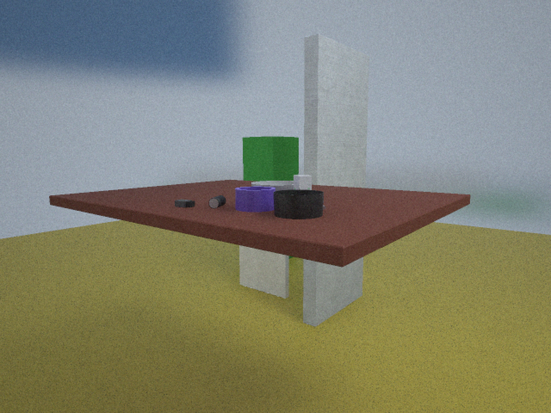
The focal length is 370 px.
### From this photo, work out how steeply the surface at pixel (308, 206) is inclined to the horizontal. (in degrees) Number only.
88

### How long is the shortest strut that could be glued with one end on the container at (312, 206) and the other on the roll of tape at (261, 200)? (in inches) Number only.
1.2

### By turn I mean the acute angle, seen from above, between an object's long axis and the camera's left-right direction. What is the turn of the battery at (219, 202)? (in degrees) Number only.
78

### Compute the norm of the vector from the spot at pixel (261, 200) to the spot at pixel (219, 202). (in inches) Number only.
4.5

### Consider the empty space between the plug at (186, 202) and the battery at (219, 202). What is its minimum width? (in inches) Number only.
1.6

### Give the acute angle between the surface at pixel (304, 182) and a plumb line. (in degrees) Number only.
0

